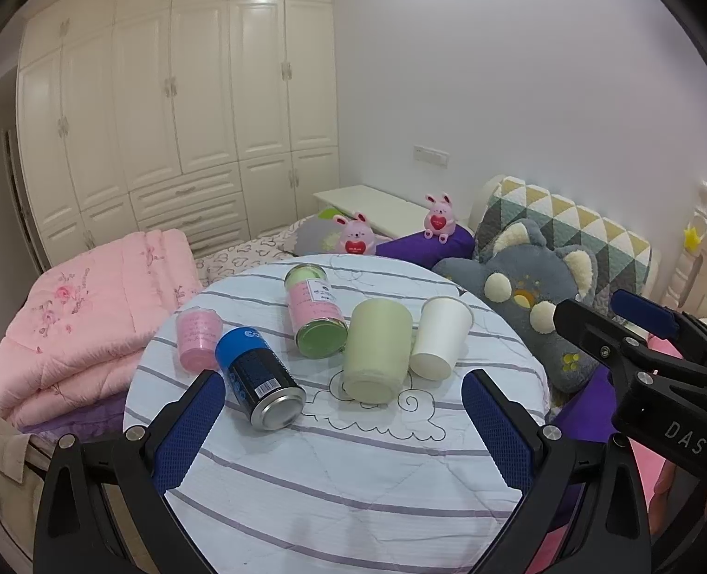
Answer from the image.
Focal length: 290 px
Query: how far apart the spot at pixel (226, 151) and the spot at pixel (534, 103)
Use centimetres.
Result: 177.1 centimetres.
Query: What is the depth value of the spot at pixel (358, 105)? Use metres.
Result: 1.671 metres.
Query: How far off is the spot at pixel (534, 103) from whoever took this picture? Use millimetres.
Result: 782 millimetres.
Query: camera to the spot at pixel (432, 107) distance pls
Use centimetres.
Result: 121.9 centimetres.
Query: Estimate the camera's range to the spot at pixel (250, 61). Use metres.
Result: 1.360 metres.
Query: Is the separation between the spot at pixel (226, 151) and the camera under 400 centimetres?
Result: Yes.
